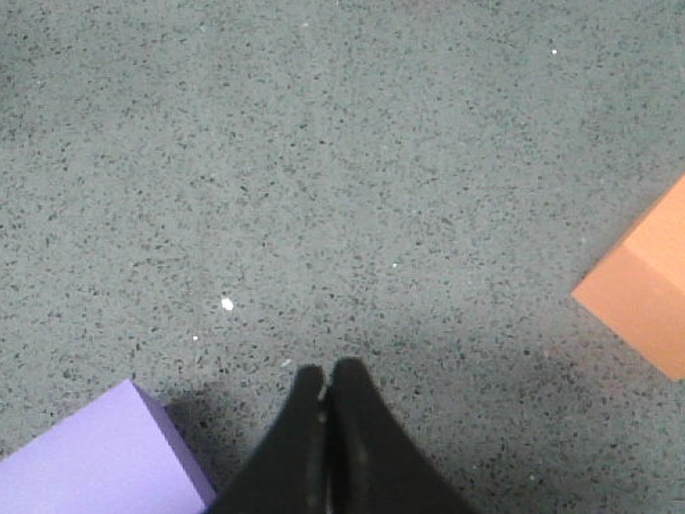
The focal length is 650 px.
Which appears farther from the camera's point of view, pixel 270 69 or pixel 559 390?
pixel 270 69

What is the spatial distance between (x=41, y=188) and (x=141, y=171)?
50mm

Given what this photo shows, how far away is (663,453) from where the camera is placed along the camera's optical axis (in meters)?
0.296

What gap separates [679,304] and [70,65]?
0.325m

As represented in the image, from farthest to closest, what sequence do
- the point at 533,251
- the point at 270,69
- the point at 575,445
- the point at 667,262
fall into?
the point at 270,69, the point at 533,251, the point at 575,445, the point at 667,262

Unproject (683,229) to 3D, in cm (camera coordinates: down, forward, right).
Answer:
(-1.1, 26.9, 13.8)

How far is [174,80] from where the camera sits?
0.359 m

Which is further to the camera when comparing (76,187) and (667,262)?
(76,187)

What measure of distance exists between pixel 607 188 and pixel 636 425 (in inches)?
4.76

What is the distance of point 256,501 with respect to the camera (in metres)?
0.075

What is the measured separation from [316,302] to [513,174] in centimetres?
12.7

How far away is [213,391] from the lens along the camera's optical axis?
11.65 inches

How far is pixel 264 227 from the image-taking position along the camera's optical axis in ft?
1.076

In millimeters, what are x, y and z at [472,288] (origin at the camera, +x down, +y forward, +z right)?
(15, 321, 63)

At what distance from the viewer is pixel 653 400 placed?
305mm

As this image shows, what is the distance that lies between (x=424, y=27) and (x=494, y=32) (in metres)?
0.041

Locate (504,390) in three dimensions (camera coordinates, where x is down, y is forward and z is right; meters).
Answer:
(0.061, 0.303, 0.074)

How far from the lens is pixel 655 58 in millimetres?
381

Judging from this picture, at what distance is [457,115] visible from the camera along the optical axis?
35.9 centimetres

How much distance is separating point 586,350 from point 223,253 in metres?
0.179

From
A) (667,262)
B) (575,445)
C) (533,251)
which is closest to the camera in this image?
(667,262)

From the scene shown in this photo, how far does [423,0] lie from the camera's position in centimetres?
39.0

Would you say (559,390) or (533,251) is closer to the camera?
(559,390)
